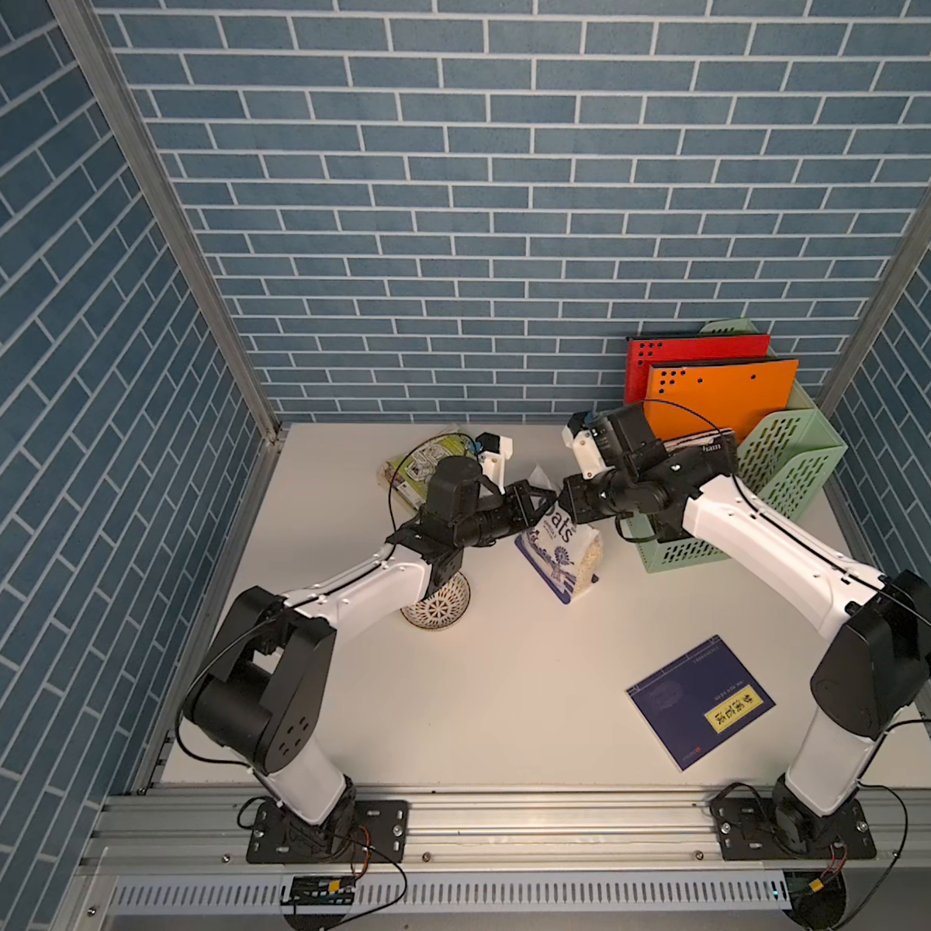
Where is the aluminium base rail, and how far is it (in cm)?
(453, 834), 76.2 cm
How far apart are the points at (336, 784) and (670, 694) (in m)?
0.488
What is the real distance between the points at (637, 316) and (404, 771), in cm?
84.3
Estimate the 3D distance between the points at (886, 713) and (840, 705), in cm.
3.5
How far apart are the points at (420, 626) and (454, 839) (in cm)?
29.2
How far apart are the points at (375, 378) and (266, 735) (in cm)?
84.1
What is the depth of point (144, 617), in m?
0.856
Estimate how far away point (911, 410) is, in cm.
97.5
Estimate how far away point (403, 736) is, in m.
0.832
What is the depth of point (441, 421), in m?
1.260
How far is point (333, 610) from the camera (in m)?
0.506
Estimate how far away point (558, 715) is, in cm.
85.4
